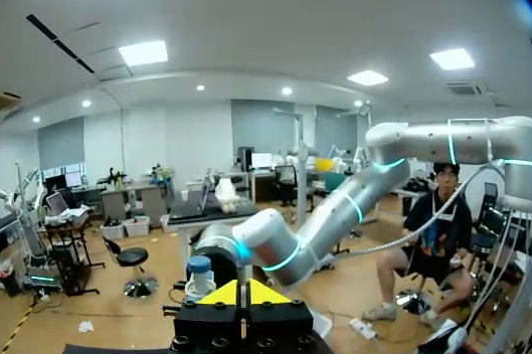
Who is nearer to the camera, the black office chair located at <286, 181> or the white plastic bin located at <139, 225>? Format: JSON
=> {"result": "white plastic bin"}
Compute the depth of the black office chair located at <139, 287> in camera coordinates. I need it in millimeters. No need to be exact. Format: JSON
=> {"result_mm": 1802}
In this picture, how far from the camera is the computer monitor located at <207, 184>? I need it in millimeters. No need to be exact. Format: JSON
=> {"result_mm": 1768}
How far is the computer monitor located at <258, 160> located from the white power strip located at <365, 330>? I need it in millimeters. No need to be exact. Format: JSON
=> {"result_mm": 4429}
